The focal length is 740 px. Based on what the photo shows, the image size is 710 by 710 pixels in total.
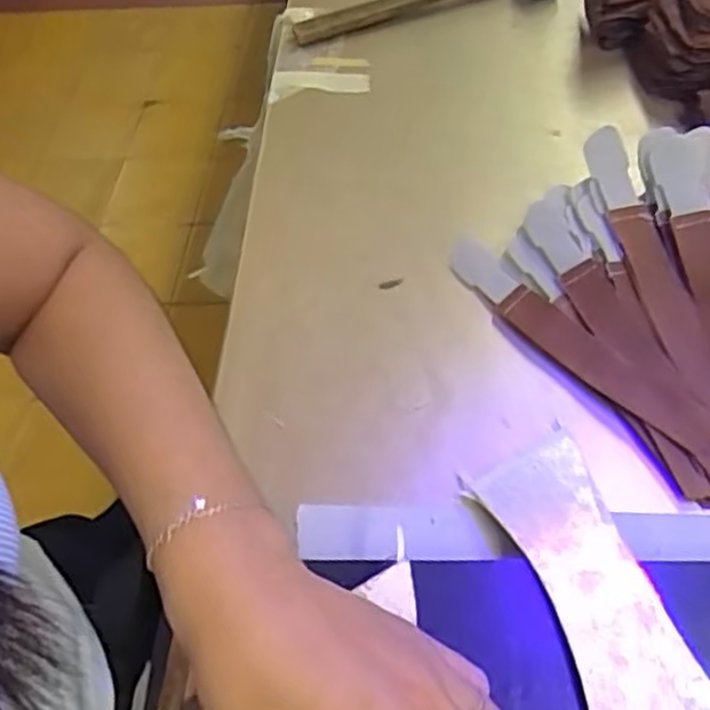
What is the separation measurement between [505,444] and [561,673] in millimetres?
122

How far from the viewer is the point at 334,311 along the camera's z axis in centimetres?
49.4

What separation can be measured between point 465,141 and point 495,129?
0.028 meters

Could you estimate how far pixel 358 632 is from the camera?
0.268m

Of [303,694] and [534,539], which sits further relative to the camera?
[534,539]

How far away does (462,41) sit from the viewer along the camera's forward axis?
2.053 ft

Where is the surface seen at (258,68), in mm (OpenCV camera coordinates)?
(-222, -665, 1660)

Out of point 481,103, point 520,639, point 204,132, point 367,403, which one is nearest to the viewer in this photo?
point 520,639

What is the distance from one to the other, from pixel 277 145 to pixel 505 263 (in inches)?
8.63

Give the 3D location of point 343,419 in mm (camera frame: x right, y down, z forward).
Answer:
(-6, 36, 445)

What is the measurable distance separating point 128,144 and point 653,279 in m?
1.436

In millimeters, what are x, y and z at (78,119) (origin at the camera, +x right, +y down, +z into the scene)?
(-623, -533, 1640)

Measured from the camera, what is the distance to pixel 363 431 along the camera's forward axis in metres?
0.439

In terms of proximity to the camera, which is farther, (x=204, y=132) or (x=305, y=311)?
(x=204, y=132)

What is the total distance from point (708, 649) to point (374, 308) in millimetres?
262

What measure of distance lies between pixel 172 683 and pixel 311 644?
129 millimetres

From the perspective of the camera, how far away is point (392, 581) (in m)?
0.334

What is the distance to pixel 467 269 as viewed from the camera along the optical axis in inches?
19.29

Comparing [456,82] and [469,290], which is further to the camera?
[456,82]

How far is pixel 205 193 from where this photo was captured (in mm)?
1574

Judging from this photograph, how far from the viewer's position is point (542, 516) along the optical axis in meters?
0.382

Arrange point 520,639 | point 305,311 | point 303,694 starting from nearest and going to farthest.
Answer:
point 303,694
point 520,639
point 305,311

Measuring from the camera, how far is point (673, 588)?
1.178 ft
